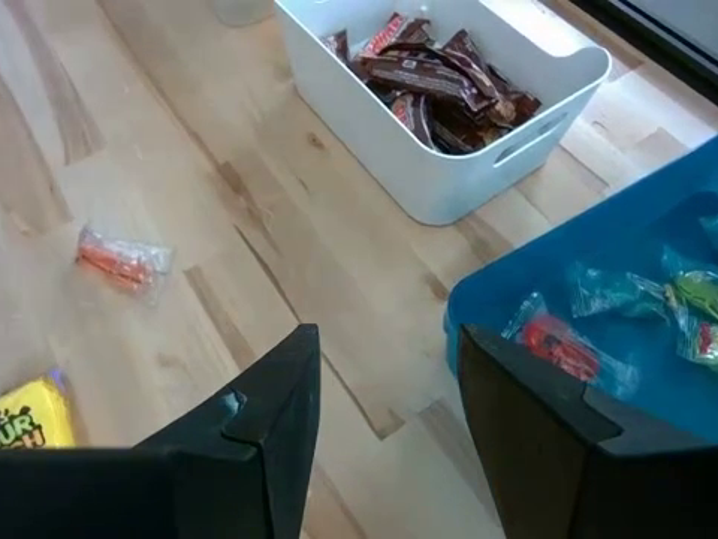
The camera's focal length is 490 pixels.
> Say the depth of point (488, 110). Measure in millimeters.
About 314 mm.
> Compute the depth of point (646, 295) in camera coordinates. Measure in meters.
About 0.286 m.
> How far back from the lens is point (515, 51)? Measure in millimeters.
About 341 mm.
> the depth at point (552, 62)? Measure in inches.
About 12.6 in.
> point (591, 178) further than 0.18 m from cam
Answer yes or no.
Yes.
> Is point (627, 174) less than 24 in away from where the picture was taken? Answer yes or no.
Yes.
